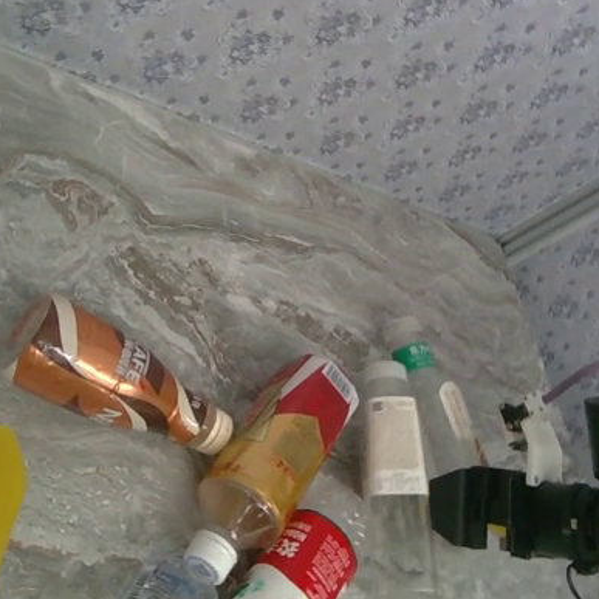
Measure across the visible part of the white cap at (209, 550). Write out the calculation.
Real size: about 3.1 cm
Edges: (194, 536), (230, 570)
Apparent size = sqrt((230 - 194)^2 + (570 - 536)^2) = 50 px
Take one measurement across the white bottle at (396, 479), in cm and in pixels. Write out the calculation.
Real size: about 5.2 cm
Edges: (362, 483), (426, 477)
Apparent size = sqrt((426 - 362)^2 + (483 - 477)^2) = 64 px
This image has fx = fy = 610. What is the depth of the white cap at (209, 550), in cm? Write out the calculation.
Depth = focal length * real size / apparent size = 610 * 3.1 / 50 = 37.8 cm
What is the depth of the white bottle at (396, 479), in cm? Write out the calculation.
Depth = focal length * real size / apparent size = 610 * 5.2 / 64 = 49.6 cm
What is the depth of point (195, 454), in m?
0.450
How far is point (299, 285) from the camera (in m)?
0.618
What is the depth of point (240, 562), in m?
0.425
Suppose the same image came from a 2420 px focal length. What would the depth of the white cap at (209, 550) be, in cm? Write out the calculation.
Depth = focal length * real size / apparent size = 2420 * 3.1 / 50 = 150.0 cm
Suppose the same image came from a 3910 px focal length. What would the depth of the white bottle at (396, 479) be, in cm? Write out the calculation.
Depth = focal length * real size / apparent size = 3910 * 5.2 / 64 = 317.7 cm
